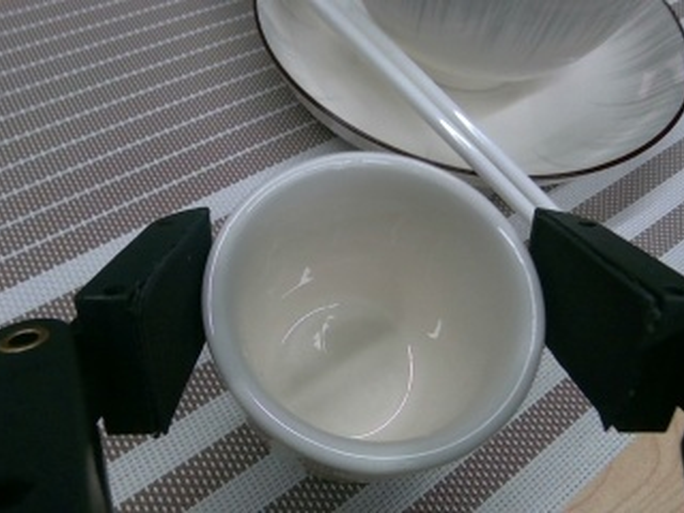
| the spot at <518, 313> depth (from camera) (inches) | 3.7 |
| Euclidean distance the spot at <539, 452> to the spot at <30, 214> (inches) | 7.5 |
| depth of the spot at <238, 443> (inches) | 5.3 |
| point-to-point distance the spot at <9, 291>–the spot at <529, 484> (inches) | 6.9 |
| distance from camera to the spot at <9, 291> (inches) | 6.0 |
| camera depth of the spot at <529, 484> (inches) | 5.4 |
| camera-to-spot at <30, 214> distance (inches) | 6.6 |
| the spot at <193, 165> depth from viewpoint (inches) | 7.2 |
